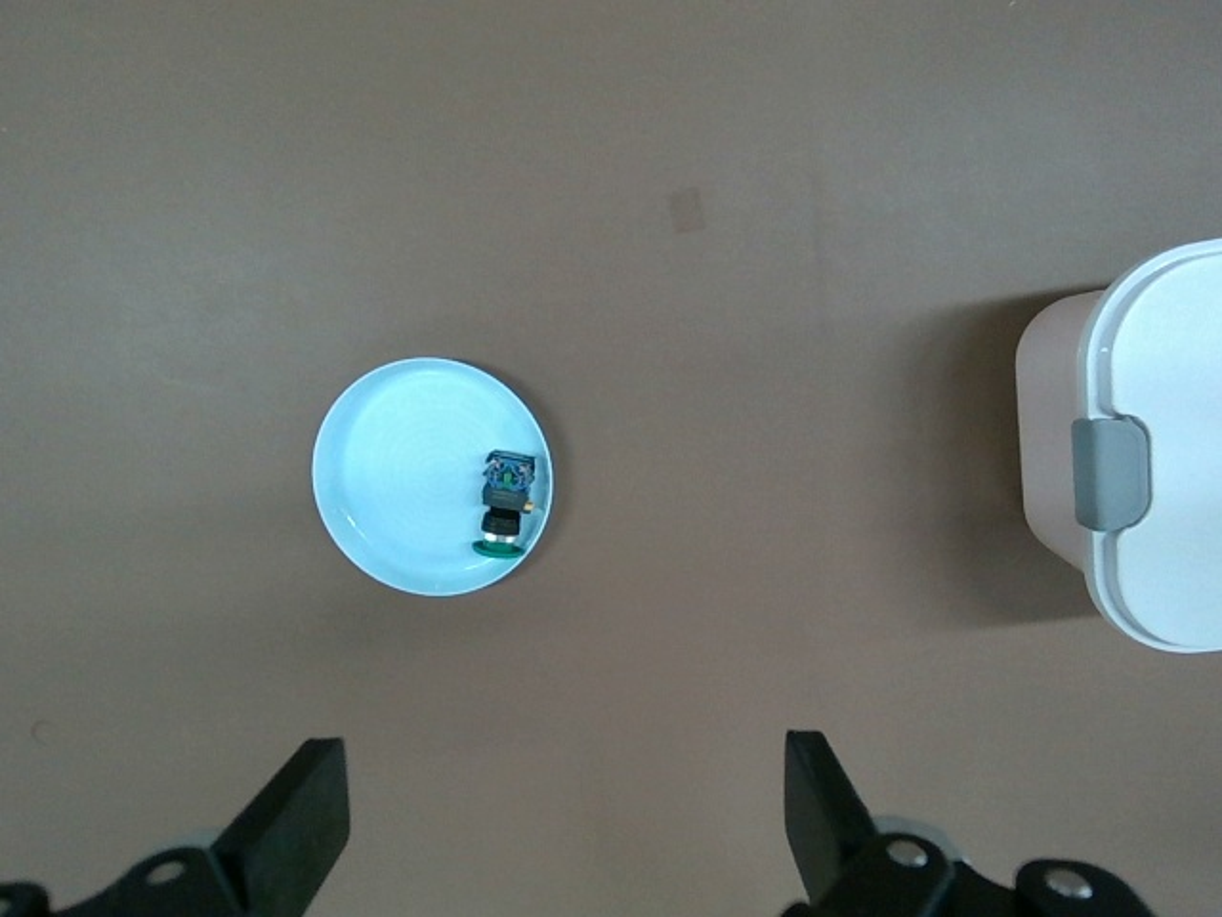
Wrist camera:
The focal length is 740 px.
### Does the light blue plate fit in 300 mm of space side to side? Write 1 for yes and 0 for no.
1

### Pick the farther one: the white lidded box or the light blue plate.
the light blue plate

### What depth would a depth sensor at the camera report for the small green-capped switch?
550 mm

